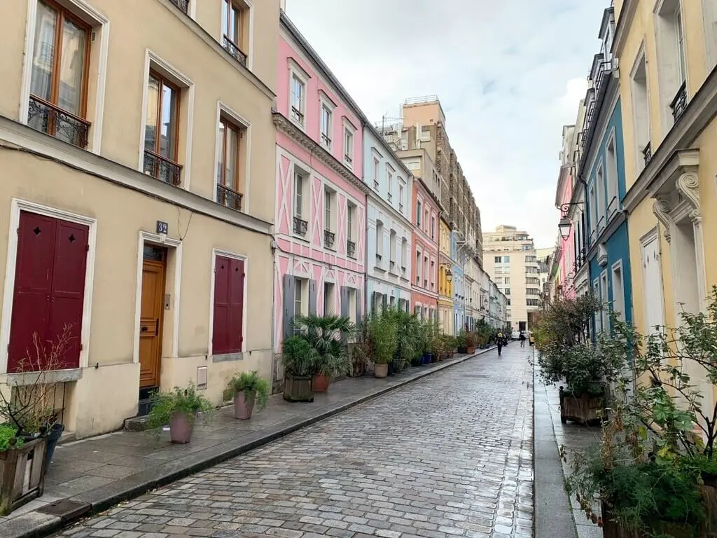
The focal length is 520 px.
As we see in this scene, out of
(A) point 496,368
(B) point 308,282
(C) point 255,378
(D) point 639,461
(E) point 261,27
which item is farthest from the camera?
(A) point 496,368

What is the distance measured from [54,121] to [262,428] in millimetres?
5636

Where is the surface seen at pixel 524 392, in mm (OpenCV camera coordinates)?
(4680, 3493, 14664)

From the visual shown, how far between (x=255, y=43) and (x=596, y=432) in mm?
11194

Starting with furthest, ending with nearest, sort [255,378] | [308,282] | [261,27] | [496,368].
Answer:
[496,368]
[308,282]
[261,27]
[255,378]

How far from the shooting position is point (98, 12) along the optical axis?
8023 mm

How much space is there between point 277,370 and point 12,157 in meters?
7.99

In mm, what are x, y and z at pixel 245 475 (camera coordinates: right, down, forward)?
(-1366, 2490, 6266)

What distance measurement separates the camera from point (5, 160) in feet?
21.4

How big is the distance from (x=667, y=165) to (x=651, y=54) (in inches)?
109

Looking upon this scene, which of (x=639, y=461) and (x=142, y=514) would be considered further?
(x=142, y=514)

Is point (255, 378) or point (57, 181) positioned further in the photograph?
point (255, 378)

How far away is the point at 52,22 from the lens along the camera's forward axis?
7.58m

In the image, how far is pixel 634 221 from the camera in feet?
33.2

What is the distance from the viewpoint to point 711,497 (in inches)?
126

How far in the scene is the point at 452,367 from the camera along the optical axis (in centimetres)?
2381

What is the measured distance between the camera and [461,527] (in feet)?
15.3

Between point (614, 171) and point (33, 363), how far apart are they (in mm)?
13183

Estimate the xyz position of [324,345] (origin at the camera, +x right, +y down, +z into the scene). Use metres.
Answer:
(-0.84, 1.89, 12.91)

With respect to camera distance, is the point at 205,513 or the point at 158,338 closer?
the point at 205,513

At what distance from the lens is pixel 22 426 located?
5.29 metres

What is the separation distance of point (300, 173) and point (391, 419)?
26.8ft

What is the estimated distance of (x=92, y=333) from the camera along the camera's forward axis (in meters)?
7.75
